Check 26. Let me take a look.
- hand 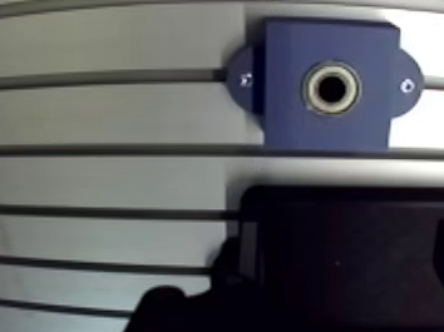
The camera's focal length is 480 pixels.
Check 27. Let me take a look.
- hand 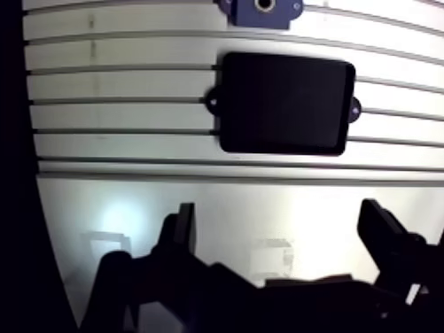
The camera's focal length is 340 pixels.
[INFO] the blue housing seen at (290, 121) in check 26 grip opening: 76 millimeters
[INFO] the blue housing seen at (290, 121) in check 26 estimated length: 120 millimeters
